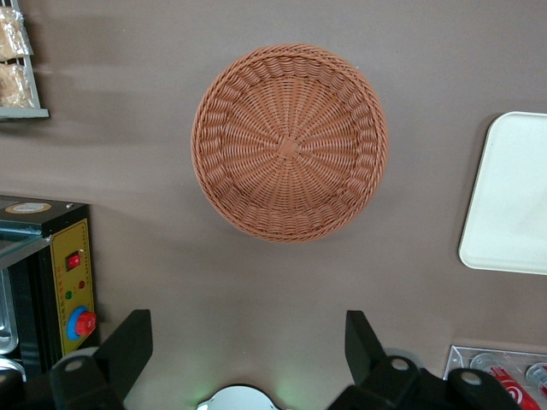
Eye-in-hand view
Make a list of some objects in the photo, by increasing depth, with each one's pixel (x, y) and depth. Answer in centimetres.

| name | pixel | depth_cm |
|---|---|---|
| gray rack | [13, 110] | 48.4 |
| black and yellow machine | [47, 307] | 51.4 |
| round wicker basket | [290, 142] | 53.2 |
| white plastic tray | [505, 228] | 56.2 |

